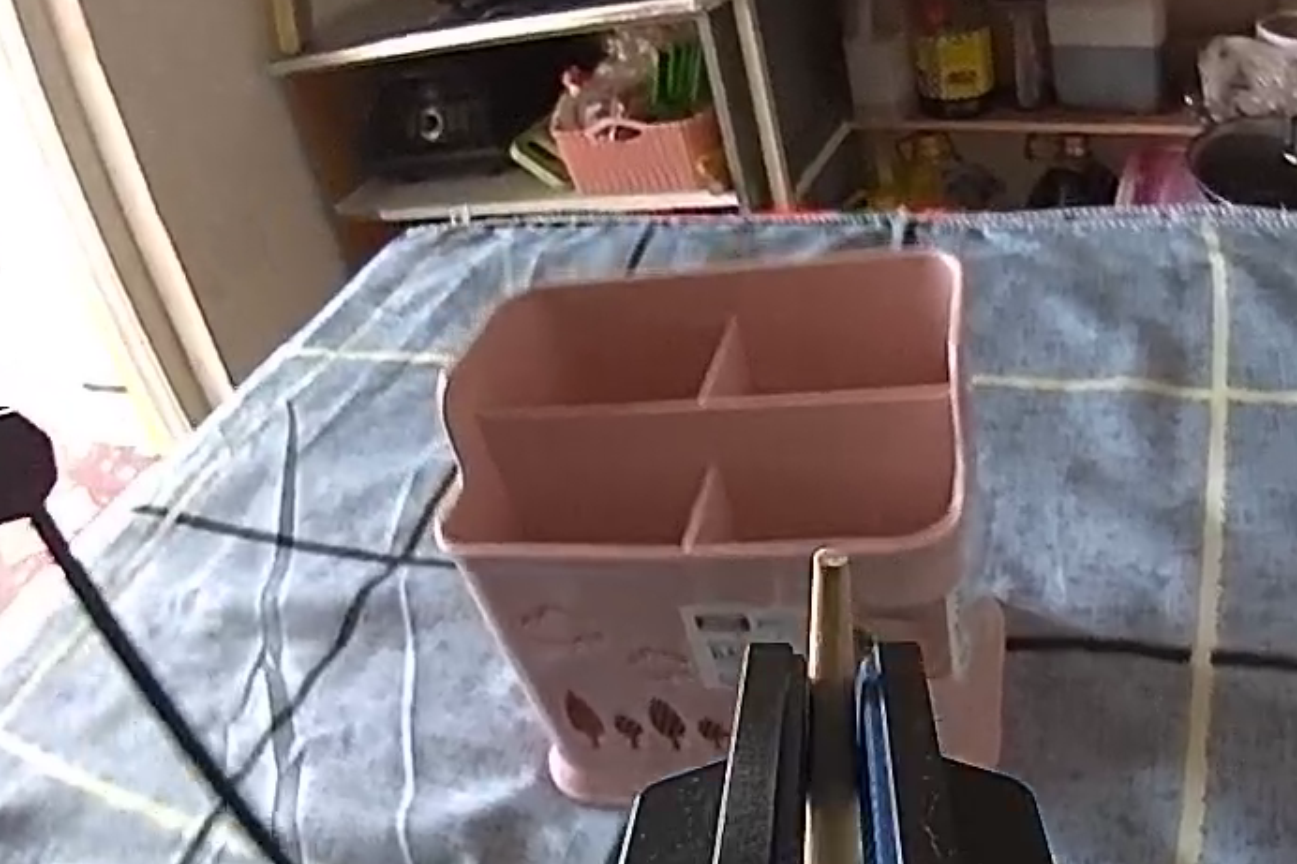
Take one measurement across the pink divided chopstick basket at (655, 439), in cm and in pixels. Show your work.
True span ≈ 14.2 cm
Opposite edges: (454, 556), (963, 504)
Span in pixels = √((963 - 454)² + (556 - 504)²) = 512 px
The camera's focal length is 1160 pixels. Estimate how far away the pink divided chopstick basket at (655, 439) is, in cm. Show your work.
Depth = focal length · true span / span in pixels = 1160 · 14.2 / 512 = 32.2 cm
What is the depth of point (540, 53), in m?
1.580
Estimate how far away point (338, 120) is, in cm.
165.2
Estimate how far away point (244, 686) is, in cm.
42.4
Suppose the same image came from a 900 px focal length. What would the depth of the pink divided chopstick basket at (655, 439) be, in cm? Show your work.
Depth = focal length · true span / span in pixels = 900 · 14.2 / 512 = 25.0 cm
